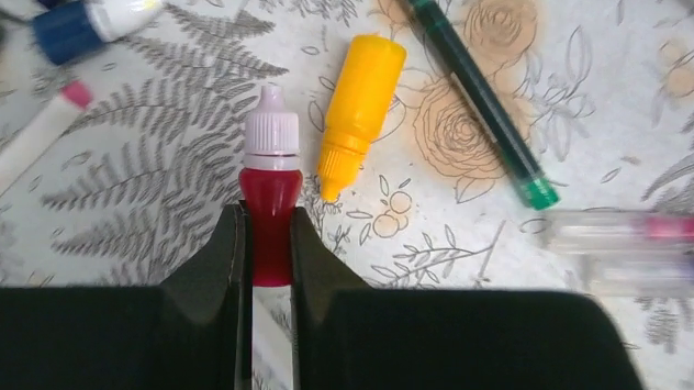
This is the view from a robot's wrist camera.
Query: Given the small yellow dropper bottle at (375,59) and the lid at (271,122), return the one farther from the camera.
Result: small yellow dropper bottle
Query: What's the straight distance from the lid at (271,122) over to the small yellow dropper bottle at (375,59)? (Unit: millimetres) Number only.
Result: 51
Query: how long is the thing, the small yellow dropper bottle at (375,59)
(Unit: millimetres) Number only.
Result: 61
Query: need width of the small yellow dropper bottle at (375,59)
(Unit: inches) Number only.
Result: 0.8
